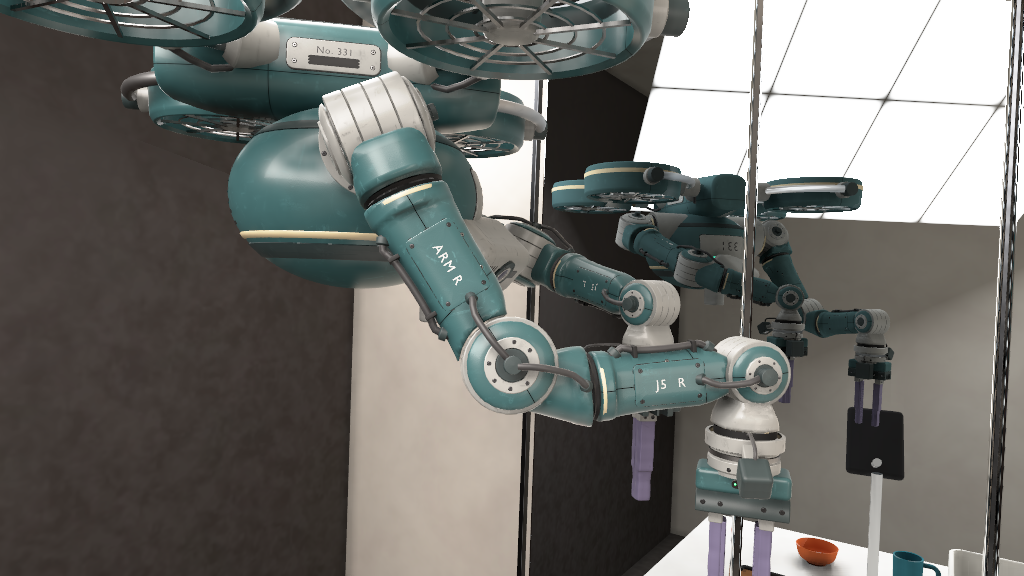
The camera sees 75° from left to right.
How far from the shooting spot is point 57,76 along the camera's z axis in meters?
1.243

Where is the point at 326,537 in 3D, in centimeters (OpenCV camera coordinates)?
(-51.3, 69.0, 183.3)

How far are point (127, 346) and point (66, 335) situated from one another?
0.117 m

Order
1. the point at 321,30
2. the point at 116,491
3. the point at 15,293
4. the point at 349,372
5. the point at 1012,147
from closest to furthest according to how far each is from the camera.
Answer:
1. the point at 321,30
2. the point at 1012,147
3. the point at 15,293
4. the point at 116,491
5. the point at 349,372

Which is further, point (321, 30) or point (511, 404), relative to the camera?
point (321, 30)

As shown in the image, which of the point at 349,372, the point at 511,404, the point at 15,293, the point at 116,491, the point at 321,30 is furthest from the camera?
the point at 349,372

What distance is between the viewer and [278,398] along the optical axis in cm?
168.3

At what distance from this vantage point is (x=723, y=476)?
0.599 metres

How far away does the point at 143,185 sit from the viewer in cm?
138.2

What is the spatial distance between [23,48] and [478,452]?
123.9 cm

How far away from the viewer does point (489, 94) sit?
76.7cm

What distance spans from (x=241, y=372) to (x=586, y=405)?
4.120 ft

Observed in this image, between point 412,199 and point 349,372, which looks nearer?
point 412,199

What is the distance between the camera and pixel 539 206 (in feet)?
5.055

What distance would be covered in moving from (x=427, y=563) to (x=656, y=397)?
53.22 inches

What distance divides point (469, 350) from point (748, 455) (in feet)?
0.828

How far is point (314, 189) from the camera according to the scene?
0.647 metres

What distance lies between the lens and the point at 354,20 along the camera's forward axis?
184.0 cm

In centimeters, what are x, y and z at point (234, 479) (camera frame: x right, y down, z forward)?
(-66.5, 45.9, 158.8)

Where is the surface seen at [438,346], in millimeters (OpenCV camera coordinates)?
(-189, 151, 1708)

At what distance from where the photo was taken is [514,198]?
1579 mm

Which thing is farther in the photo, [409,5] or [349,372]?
[349,372]

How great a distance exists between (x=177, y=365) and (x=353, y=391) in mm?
525
